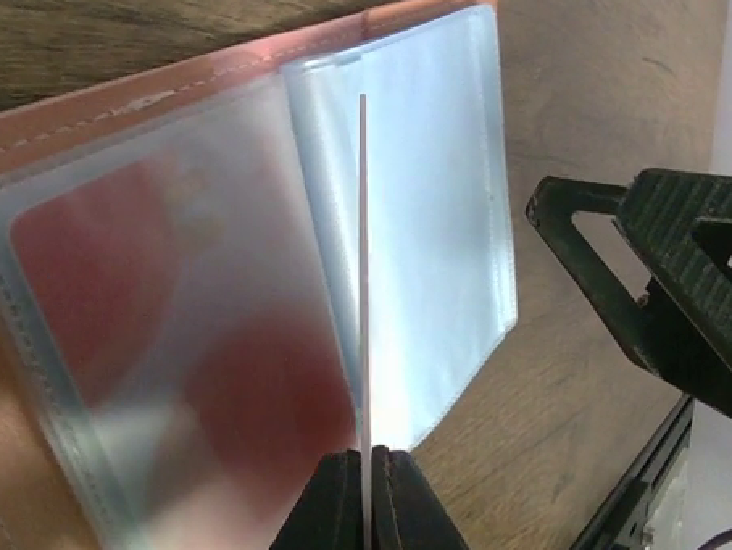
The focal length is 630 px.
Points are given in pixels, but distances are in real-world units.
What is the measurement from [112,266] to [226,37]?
0.148 feet

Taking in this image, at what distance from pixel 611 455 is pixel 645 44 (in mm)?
229

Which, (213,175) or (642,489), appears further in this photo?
(642,489)

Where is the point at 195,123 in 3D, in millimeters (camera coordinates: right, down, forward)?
(-27, -24, 98)

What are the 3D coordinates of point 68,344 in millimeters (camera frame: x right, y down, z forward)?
(-41, 9, 86)

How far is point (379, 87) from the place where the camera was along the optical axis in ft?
0.42

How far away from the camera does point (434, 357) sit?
0.16 metres

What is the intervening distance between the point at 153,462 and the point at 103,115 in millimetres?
54

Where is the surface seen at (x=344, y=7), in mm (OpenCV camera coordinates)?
(-5, -56, 130)

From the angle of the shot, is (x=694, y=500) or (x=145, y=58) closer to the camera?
(x=145, y=58)

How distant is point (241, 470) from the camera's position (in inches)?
4.53

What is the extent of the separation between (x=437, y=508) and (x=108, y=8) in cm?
8.1

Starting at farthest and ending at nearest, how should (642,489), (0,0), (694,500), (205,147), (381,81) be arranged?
(694,500) → (642,489) → (381,81) → (205,147) → (0,0)

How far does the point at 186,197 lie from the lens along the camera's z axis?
0.322 feet

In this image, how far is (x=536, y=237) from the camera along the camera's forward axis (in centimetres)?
23.2

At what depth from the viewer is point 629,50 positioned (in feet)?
0.97

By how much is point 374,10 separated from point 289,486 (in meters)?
0.10

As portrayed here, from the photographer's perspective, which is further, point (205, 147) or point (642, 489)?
point (642, 489)

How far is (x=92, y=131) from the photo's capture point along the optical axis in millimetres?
89

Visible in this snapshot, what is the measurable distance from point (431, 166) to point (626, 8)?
0.639 feet

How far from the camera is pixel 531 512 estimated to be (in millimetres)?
268

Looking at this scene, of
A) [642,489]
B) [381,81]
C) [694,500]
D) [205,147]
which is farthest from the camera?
[694,500]

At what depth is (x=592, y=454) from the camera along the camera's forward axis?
1.104 ft
